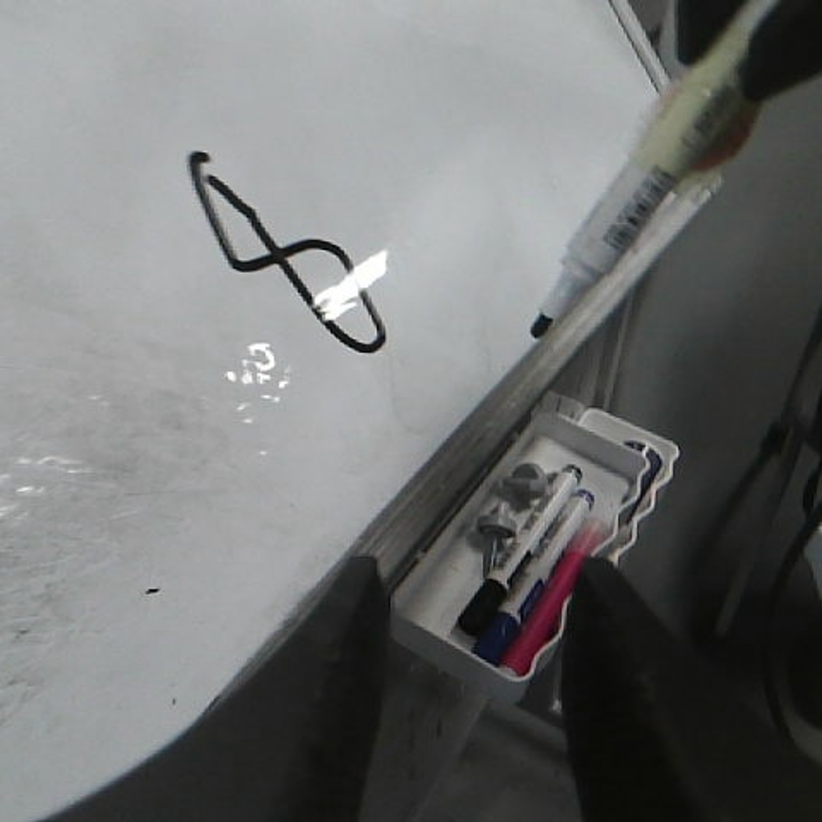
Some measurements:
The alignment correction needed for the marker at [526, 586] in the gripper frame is 0.031 m to the right and 0.215 m down.
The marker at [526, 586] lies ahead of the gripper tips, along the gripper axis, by 0.321 m.
